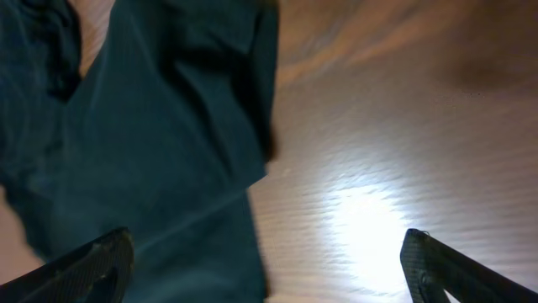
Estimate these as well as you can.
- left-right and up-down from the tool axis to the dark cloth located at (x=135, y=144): Left: 0.131 meters; down: 0.036 meters.
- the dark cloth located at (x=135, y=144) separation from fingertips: 0.223 meters.
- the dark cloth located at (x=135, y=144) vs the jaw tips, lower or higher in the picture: Higher.
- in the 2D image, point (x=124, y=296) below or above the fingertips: Below.
